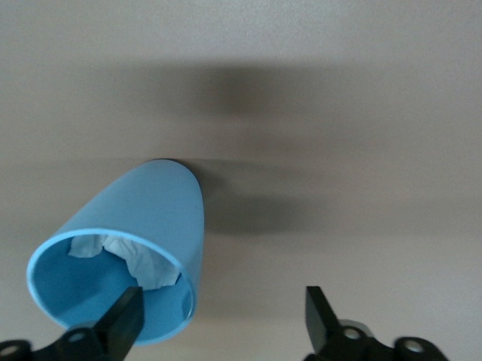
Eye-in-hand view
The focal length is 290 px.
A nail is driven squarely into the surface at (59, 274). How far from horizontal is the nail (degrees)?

About 2 degrees.

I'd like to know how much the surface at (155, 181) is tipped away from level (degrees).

About 82 degrees.

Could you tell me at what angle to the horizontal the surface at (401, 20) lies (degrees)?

About 0 degrees.

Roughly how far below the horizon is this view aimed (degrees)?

About 63 degrees.

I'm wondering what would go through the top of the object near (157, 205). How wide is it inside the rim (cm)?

About 7.4 centimetres.

